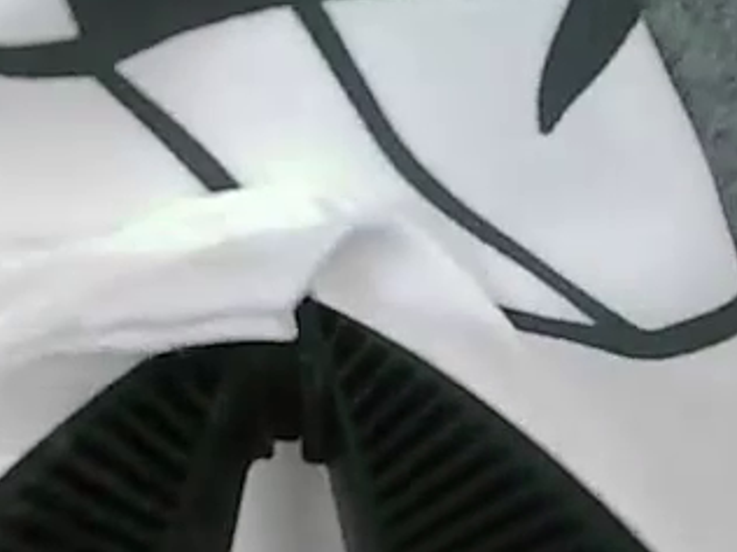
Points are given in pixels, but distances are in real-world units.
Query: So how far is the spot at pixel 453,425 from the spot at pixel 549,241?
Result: The straight-line distance between the spot at pixel 453,425 and the spot at pixel 549,241 is 0.027 m.
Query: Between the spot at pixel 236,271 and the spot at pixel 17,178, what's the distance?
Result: The spot at pixel 17,178 lies at a distance from the spot at pixel 236,271 of about 0.026 m.
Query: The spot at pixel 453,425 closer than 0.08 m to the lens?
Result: no
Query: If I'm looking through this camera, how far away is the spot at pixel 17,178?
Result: The camera depth at the spot at pixel 17,178 is 0.115 m.
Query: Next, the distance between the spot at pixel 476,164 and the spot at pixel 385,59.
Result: distance from the spot at pixel 476,164 to the spot at pixel 385,59 is roughly 0.016 m
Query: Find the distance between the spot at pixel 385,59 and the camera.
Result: By my estimate, the spot at pixel 385,59 is 0.113 m from the camera.
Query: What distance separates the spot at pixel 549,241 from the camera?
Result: The distance between the camera and the spot at pixel 549,241 comes out to 0.124 m.
